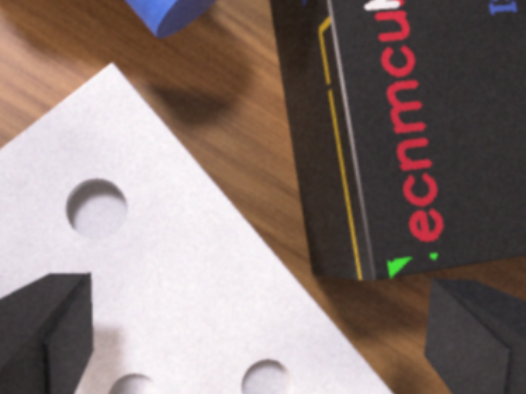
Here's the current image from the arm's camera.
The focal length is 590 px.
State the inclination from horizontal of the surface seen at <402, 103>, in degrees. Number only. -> 0
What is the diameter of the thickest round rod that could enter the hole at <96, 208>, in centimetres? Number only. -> 1.6
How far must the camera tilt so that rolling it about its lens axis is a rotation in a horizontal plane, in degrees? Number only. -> 15
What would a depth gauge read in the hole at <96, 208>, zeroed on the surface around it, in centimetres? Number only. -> 0.8
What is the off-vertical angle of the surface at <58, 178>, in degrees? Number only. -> 90
